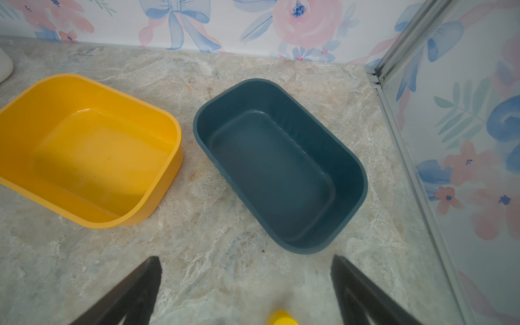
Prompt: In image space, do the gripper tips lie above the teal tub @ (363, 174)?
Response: No.

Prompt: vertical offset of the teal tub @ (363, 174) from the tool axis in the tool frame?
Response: Down by 4 cm.

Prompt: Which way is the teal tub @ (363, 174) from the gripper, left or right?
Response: Right.

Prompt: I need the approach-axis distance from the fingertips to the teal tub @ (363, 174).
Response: Roughly 15 cm.

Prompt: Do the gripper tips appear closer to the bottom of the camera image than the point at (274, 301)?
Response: No.

